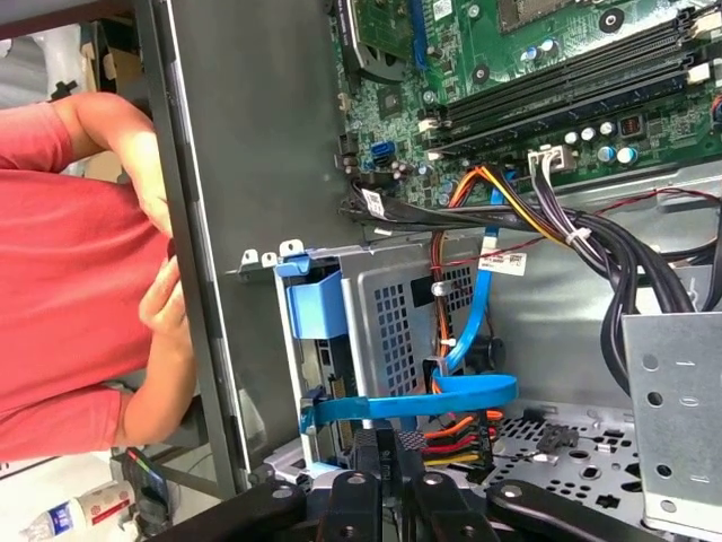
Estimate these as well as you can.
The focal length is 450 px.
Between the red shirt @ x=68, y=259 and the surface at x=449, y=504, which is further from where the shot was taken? That's the red shirt @ x=68, y=259.
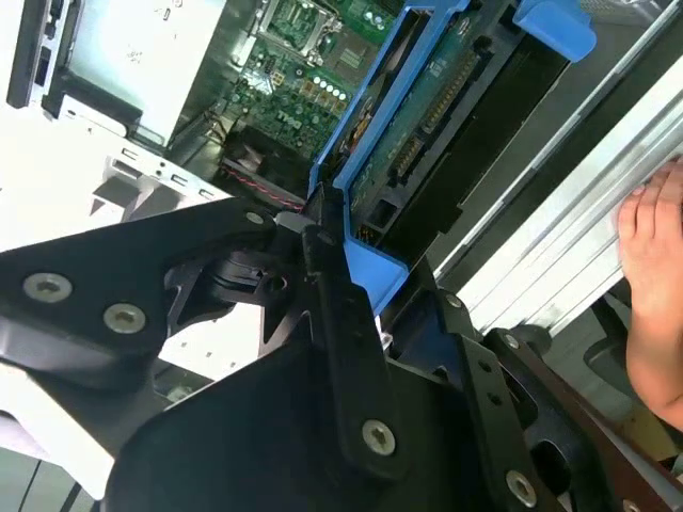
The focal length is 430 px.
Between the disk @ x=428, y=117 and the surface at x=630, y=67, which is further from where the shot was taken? That's the surface at x=630, y=67.
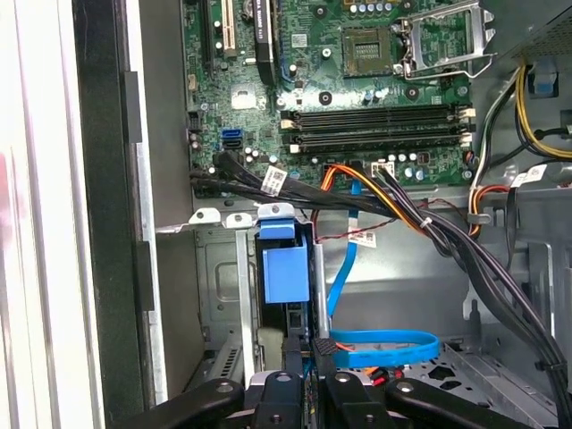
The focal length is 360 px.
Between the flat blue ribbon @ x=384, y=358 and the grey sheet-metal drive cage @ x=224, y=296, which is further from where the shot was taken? That's the grey sheet-metal drive cage.
